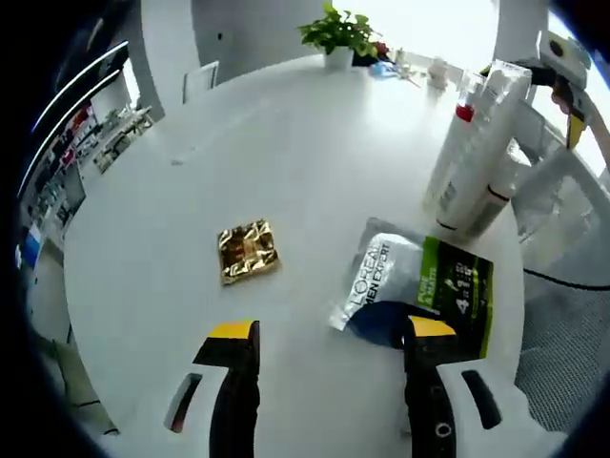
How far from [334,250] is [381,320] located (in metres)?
0.08

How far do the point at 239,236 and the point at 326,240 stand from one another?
91 millimetres

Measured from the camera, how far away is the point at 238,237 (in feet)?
0.65

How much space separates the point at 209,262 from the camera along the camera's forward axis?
182 millimetres

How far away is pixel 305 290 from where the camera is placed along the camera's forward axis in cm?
16.8

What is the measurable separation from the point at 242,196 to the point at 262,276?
11.2 centimetres

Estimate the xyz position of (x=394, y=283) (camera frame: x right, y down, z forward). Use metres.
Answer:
(0.059, 0.042, 0.163)

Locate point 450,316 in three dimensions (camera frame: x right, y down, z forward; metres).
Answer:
(0.111, 0.072, 0.143)

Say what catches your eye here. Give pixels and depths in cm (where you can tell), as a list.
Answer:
- round white table [171,191]: 25.0 cm
- flat sachet [419,295]: 15.6 cm
- red-banded bottle [456,136]: 13.8 cm
- tall white tube [456,157]: 13.8 cm
- small gold foil packet [247,252]: 18.8 cm
- potted plant [338,36]

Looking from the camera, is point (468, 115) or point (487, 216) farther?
point (487, 216)

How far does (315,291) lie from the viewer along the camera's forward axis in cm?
16.7

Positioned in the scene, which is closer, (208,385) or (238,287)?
(208,385)

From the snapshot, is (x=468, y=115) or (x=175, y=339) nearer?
(x=468, y=115)

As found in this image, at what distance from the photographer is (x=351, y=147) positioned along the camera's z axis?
0.932 feet

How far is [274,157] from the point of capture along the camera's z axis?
0.27m

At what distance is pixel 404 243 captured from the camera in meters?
0.19

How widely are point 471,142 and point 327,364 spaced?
0.663 ft

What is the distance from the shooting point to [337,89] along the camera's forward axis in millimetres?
476
